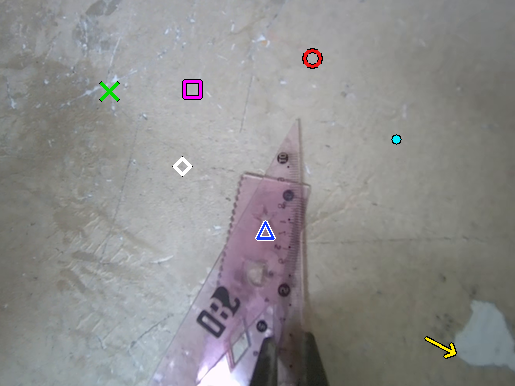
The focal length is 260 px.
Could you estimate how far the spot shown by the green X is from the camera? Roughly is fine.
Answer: 141 millimetres
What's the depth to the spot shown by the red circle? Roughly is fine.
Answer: 114 millimetres
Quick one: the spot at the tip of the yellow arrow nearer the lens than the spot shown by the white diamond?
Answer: Yes
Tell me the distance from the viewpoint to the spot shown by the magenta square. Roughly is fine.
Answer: 128 millimetres
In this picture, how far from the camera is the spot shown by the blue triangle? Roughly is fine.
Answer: 108 millimetres
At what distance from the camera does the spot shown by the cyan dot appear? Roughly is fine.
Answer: 99 millimetres
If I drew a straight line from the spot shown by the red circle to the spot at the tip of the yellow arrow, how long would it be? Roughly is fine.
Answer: 120 millimetres
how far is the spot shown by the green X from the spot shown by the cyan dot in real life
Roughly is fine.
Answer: 138 millimetres
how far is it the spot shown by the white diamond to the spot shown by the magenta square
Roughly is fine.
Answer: 35 millimetres
